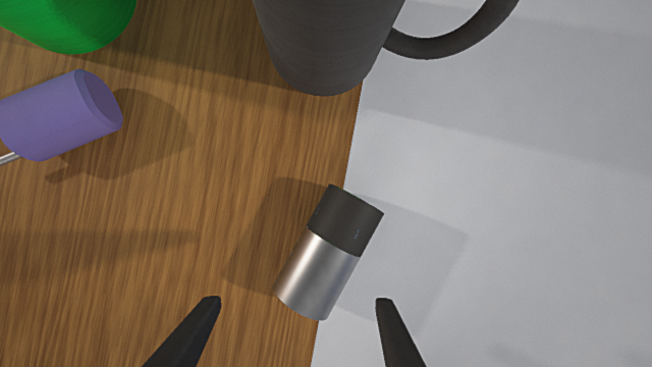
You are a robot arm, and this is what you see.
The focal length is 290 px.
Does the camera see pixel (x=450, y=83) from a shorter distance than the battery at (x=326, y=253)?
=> no
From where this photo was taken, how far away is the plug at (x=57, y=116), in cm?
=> The depth is 13.6 centimeters.
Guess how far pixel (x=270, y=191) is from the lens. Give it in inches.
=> Estimated at 6.5 inches.
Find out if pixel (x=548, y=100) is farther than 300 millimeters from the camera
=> no
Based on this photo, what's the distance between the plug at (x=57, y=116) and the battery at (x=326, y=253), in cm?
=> Roughly 14.3 centimeters in a straight line.
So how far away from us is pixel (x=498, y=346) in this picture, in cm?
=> Pixel (x=498, y=346) sits about 17.1 centimeters away.
